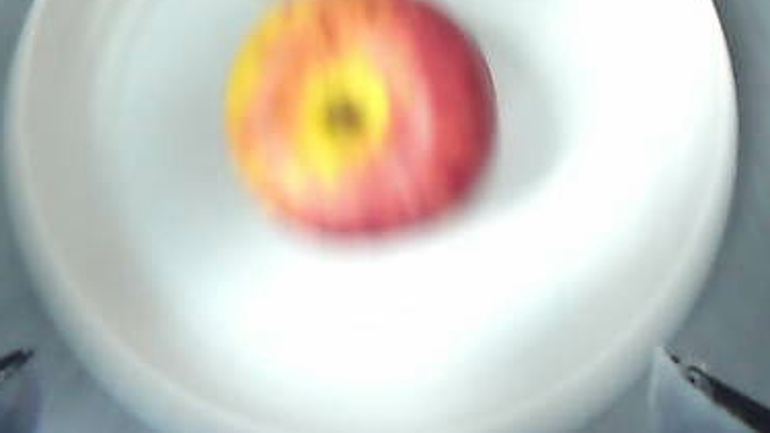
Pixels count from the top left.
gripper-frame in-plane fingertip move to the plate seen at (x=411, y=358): right by 1 inch and down by 3 inches
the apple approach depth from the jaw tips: 4 inches
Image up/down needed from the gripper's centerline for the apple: up
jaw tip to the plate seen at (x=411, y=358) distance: 5 inches
